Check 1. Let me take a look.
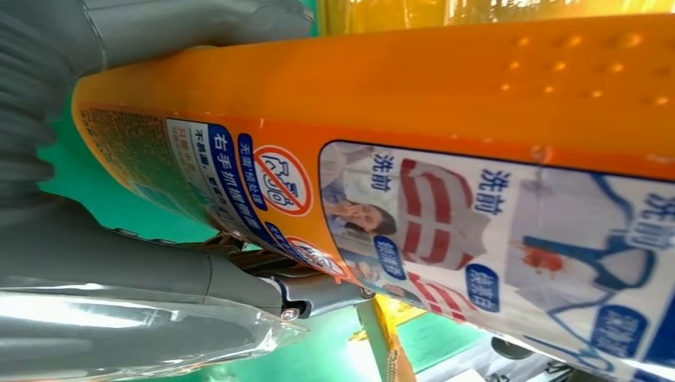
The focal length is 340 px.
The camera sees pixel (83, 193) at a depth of 9.7 inches.
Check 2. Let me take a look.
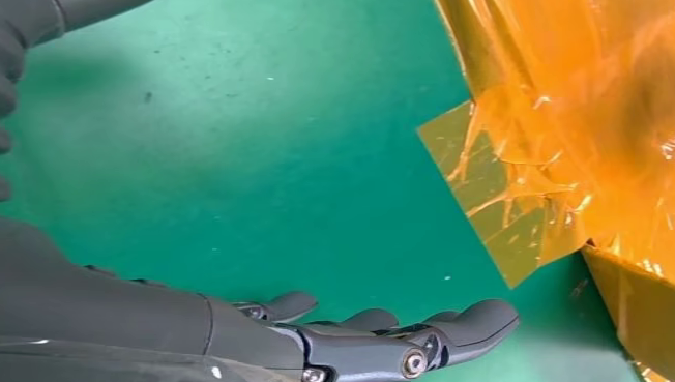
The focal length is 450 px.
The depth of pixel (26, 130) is 6.6 inches.
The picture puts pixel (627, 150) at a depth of 13.6 inches.
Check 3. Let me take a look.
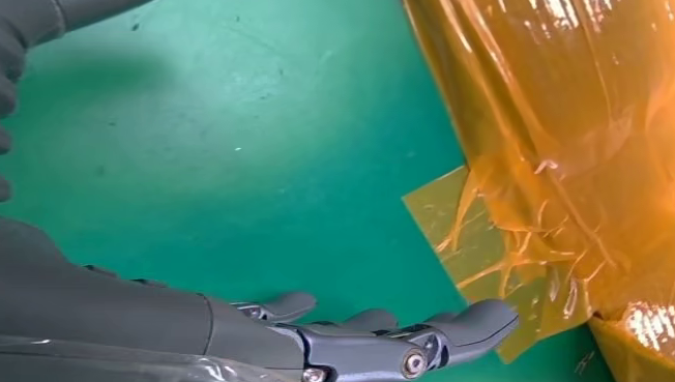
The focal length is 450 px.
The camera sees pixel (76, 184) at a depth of 6.6 inches.
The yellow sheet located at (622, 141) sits 12.1 inches from the camera.
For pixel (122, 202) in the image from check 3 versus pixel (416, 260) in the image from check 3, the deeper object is pixel (416, 260) in the image from check 3.
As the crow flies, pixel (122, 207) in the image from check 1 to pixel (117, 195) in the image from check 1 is 0.4 inches.
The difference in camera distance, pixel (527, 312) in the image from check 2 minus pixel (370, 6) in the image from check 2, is 3.1 inches.
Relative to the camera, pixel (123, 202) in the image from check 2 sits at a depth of 7.2 inches.
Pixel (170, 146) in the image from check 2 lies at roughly 7.4 inches from the camera.
